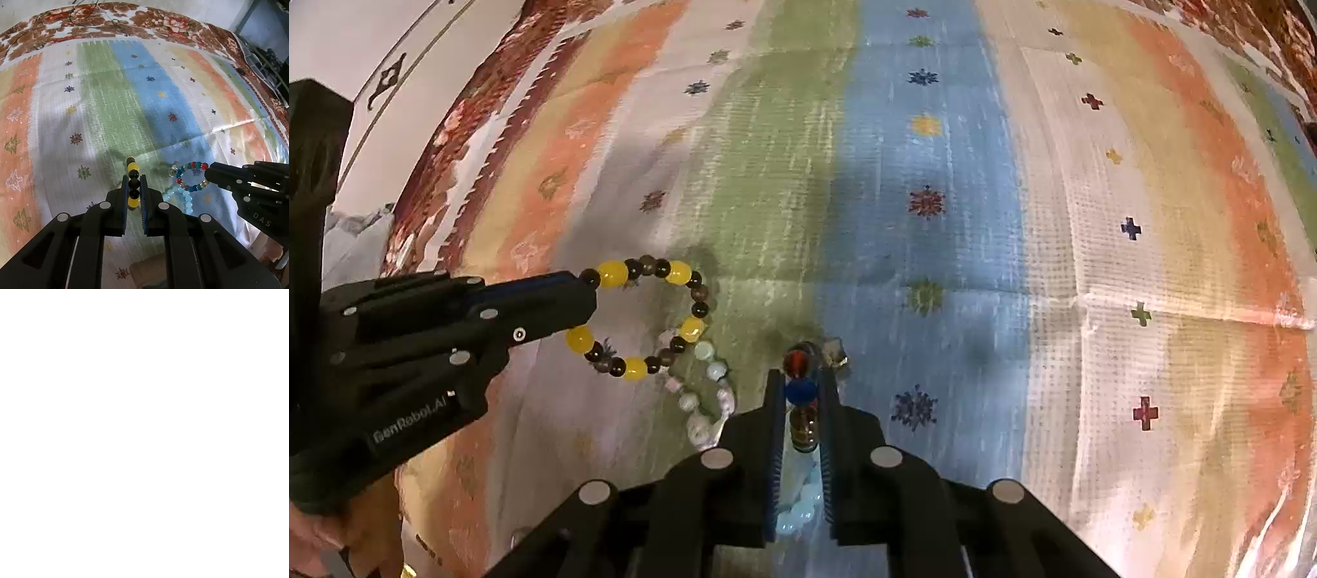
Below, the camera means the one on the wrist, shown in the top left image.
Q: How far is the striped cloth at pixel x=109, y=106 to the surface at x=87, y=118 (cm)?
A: 4.8 cm
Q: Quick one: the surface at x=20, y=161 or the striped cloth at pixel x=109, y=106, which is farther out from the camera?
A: The striped cloth at pixel x=109, y=106
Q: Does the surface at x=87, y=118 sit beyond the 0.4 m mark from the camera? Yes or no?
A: No
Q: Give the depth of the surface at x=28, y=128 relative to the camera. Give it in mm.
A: 181 mm
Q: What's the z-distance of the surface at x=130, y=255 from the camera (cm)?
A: 15.4 cm
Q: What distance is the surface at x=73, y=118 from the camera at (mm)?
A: 215 mm
